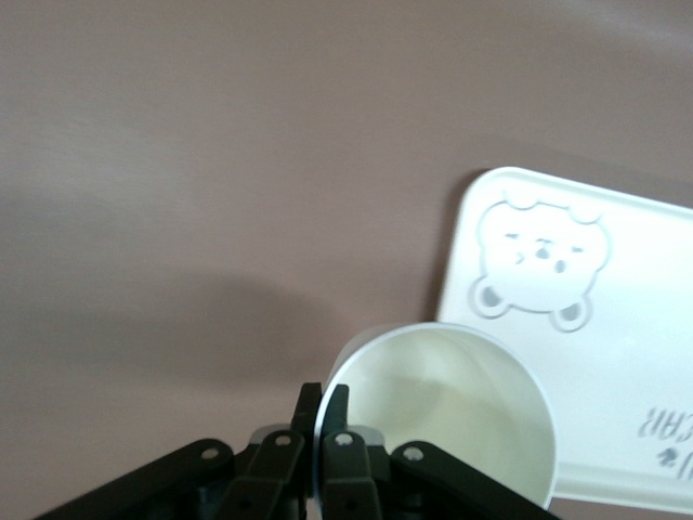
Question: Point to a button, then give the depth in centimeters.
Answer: No button in view, so I can't say.

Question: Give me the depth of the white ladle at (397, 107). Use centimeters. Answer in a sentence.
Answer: I'd need a view that shows the white ladle, and this one doesn't.

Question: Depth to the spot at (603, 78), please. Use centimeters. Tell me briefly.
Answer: Somewhere near 29.5 cm.

